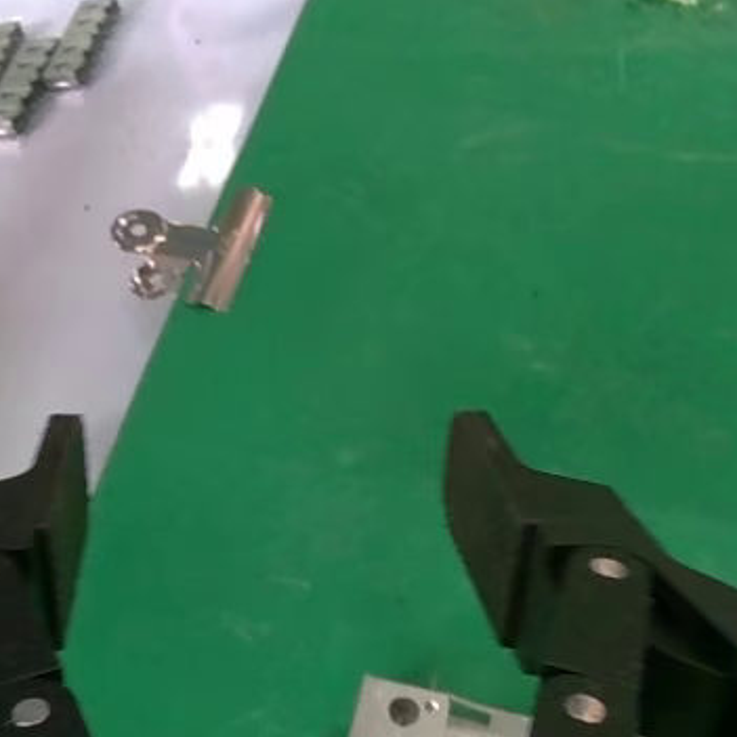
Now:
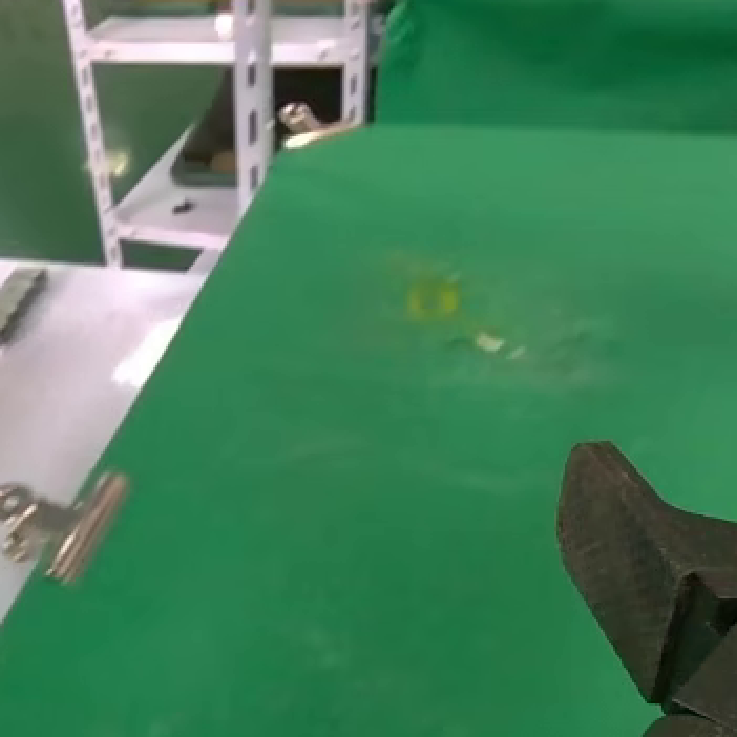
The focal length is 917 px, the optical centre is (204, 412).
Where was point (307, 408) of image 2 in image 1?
[466, 96]
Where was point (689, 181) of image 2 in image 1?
out of view
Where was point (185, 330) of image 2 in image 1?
[304, 27]
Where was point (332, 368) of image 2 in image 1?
[490, 49]
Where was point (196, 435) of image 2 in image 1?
[338, 139]
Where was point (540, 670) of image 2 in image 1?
out of view
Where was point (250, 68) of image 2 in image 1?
out of view
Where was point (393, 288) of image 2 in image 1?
out of view
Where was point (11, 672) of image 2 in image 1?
[172, 409]
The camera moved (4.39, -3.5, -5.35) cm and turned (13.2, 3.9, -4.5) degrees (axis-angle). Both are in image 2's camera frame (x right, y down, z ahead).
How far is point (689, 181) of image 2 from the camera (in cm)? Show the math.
Same point in image 1: out of view, so can't triangulate
Depth ≈ 69.8 cm
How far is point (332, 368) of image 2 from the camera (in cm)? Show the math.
Same point in image 1: (490, 49)
Lens distortion: small
Corrected for the turn = (490, 49) rotated by (-13.2, -3.9, 4.5) degrees = (426, 300)
Disparity in x = 426 - 332 = 94 px
Pixels from centre = 426 - 204 = 222 px
Depth = (focal length · move right - pixels from centre · move ahead) / disparity = (917 · 4.39 - 222 · (-5.35)) / 94 = (4025.63 - (-1187.7)) / 94 = 5213.33 / 94 = 55.5 cm
